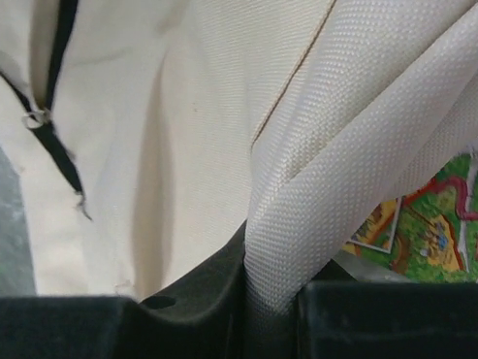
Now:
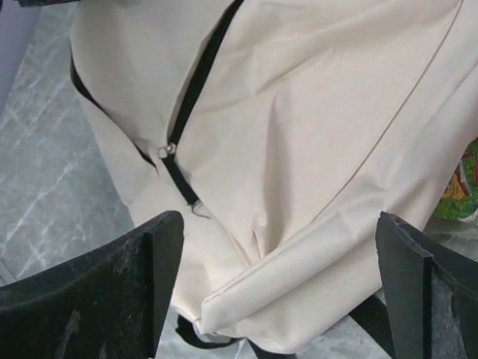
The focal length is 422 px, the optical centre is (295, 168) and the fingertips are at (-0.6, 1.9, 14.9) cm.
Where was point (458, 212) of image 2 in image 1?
[443, 283]
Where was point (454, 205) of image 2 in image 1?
[442, 276]
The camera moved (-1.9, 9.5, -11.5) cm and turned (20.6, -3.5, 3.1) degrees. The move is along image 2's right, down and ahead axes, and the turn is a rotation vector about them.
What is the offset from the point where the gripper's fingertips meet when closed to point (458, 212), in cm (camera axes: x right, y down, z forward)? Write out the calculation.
In image 1: (443, 283)
Lens distortion: small
Corrected for the turn = (443, 283) rotated by (-20.6, 3.5, -3.1) degrees = (516, 467)
Disparity in y = 467 - 212 = 255 px
Pixels from centre = 467 - 168 = 299 px
Depth = (focal length * move down - pixels from centre * move ahead) / disparity = (422 * 9.5 - 299 * (-11.5)) / 255 = (4009 - (-3438.5)) / 255 = 7447.5 / 255 = 29.2 cm
Right of the camera = (x - centre x) * depth / focal length = (458 - 295) * 29.2 / 422 = 11.3 cm
Down from the camera = (y - centre y) * depth / focal length = (212 - 168) * 29.2 / 422 = 3.0 cm
From the fingertips = (right, down, depth) - fingertips = (11.3, 3.0, 29.2) - (-0.6, 1.9, 14.9) = (11.9, 1.1, 14.3) cm
Between the fingers? no
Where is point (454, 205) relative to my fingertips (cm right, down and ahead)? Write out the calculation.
In image 1: (442, 276)
Lens distortion: small
Corrected for the turn = (442, 276) rotated by (-20.6, 3.5, -3.1) degrees = (513, 457)
Disparity in y = 457 - 205 = 252 px
Pixels from centre = 457 - 168 = 289 px
Depth = (focal length * move down - pixels from centre * move ahead) / disparity = (422 * 9.5 - 289 * (-11.5)) / 252 = (4009 - (-3323.5)) / 252 = 7332.5 / 252 = 29.1 cm
Right of the camera = (x - centre x) * depth / focal length = (454 - 295) * 29.1 / 422 = 11.0 cm
Down from the camera = (y - centre y) * depth / focal length = (205 - 168) * 29.1 / 422 = 2.6 cm
From the fingertips = (right, down, depth) - fingertips = (11.0, 2.6, 29.1) - (-0.6, 1.9, 14.9) = (11.6, 0.7, 14.2) cm
Between the fingers? no
